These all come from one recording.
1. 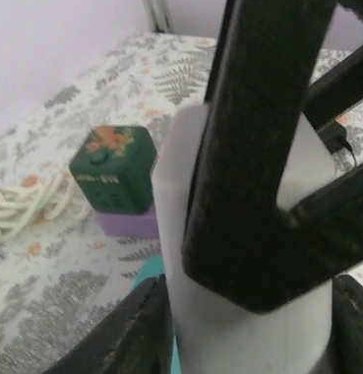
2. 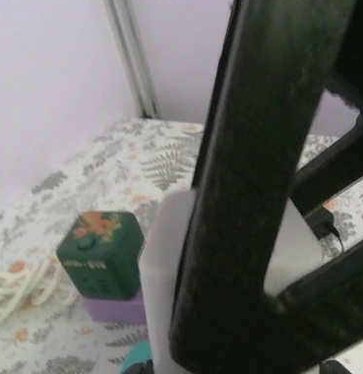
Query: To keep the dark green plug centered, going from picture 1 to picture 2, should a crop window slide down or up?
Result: Down.
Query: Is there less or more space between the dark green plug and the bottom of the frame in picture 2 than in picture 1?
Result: Less.
